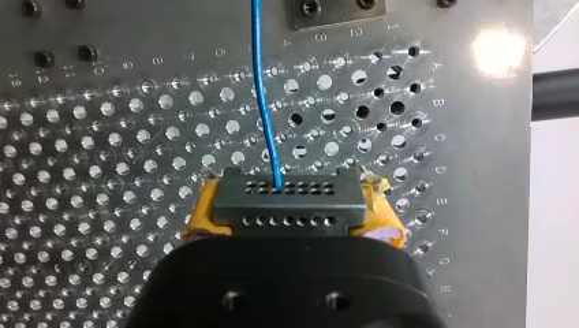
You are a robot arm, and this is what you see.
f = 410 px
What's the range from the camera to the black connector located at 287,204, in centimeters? Its depth is about 11.1 centimeters.
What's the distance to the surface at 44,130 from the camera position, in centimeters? It's roughly 28.0 centimeters from the lens.
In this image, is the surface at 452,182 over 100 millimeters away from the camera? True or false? True
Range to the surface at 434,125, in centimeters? That's 26.2 centimeters.
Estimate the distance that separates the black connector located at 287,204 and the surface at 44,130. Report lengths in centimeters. About 24.0 centimeters.
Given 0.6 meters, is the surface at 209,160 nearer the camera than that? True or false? True
